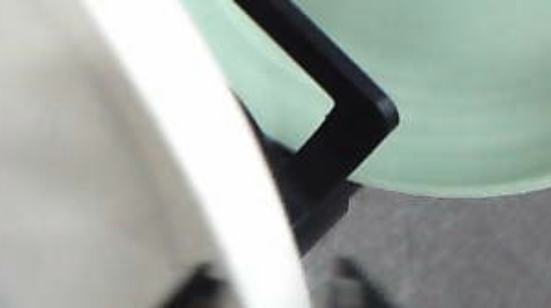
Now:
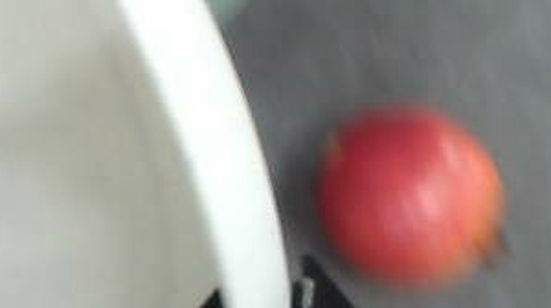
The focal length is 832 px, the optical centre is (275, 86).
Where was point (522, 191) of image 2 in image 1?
out of view
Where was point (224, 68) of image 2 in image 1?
moved
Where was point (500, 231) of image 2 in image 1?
out of view
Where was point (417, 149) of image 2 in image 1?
out of view
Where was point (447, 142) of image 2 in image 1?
out of view
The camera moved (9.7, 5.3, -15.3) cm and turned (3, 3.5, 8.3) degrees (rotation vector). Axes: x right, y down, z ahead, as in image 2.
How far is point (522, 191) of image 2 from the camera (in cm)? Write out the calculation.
Match in image 1: out of view, so can't triangulate
Depth ≈ 43.5 cm
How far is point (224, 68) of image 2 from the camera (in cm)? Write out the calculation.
Match in image 1: it moved, so can't triangulate
Depth ≈ 8.8 cm
